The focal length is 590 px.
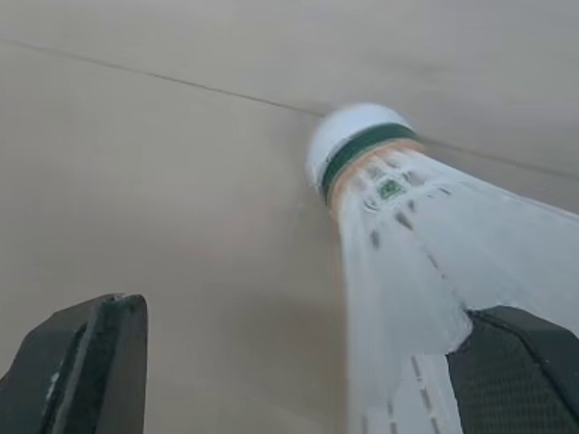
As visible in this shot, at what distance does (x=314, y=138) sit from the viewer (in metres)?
0.147

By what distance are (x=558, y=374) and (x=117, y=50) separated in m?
0.127

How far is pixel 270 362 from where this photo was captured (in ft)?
0.362

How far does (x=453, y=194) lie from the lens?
0.133m

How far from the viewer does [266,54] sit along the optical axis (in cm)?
16.0

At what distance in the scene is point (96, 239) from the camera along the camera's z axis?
118 mm

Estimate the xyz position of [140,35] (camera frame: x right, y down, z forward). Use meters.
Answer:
(-0.040, -0.048, 0.156)

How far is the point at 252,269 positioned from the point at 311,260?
14 millimetres

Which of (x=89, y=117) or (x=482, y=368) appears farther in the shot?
(x=89, y=117)

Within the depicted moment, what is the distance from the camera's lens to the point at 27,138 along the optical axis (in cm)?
13.1

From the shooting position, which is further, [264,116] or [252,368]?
[264,116]

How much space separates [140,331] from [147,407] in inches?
0.51

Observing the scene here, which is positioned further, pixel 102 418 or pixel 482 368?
pixel 482 368

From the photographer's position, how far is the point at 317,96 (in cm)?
15.6

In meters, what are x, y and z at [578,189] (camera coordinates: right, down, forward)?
(0.071, -0.006, 0.154)

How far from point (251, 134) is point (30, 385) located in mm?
95

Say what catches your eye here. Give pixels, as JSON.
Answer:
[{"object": "white shuttlecock", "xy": [456, 274]}]

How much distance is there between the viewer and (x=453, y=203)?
131 millimetres
